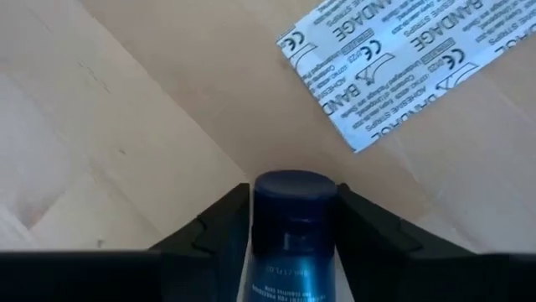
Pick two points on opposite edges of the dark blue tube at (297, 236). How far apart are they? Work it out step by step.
Actual span ≈ 2.7 cm
Edge pixels: (252, 235), (334, 237)
Span in pixels = √((334 - 252)² + (237 - 235)²) = 82 px
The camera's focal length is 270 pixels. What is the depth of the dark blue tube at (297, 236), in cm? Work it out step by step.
Distance from the camera = focal length × actual span / span in pixels = 270 × 2.7 / 82 = 8.9 cm
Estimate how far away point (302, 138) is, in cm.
11.1
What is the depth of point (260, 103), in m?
0.112
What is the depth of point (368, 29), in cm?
10.4
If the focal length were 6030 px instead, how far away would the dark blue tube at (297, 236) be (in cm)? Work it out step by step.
Distance from the camera = focal length × actual span / span in pixels = 6030 × 2.7 / 82 = 198.5 cm
